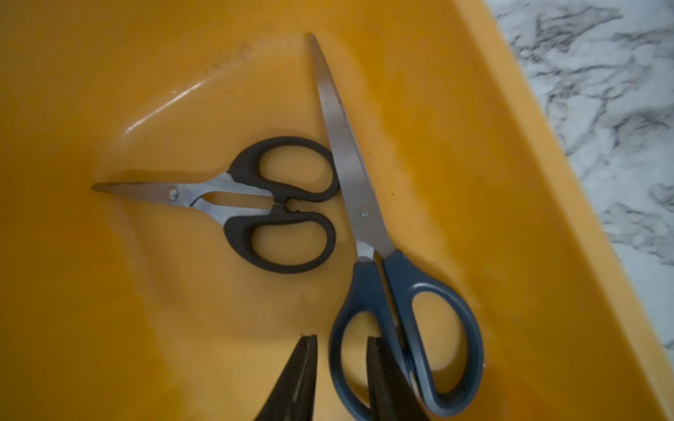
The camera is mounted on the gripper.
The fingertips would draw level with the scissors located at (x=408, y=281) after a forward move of 2.1 cm.
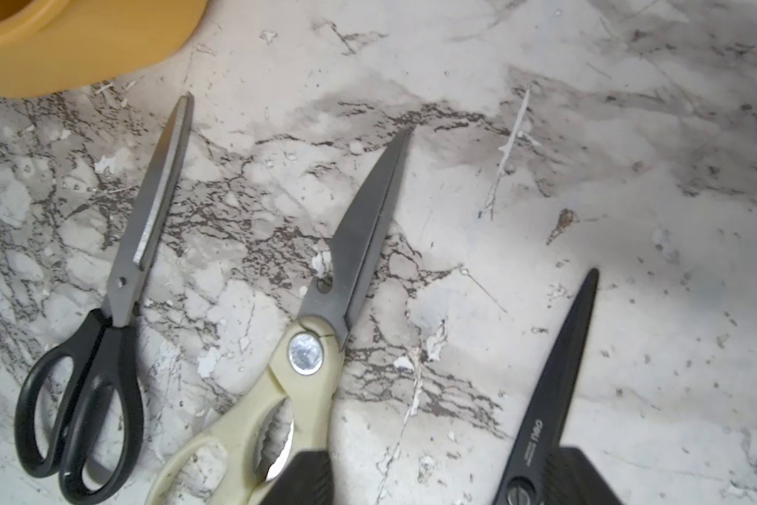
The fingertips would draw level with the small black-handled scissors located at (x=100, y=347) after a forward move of 9.3 cm.
